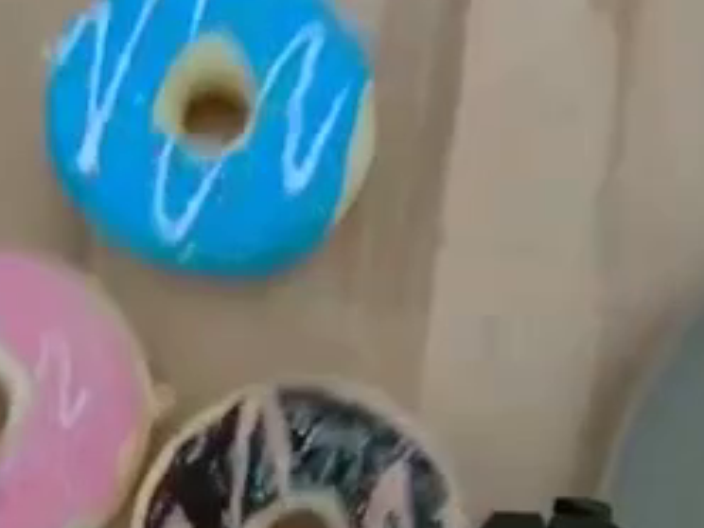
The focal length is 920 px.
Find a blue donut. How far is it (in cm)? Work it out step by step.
Position in the image: (211, 26)
Endpoints: (46, 113), (373, 113)
Apparent span = 373 − 46 = 327 px
True span ≈ 8.0 cm
Depth = focal length × true span ÷ apparent span = 920 × 8.0 ÷ 327 = 22.5 cm
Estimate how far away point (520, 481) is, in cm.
25.0
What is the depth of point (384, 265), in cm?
25.3
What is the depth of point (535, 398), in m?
0.252
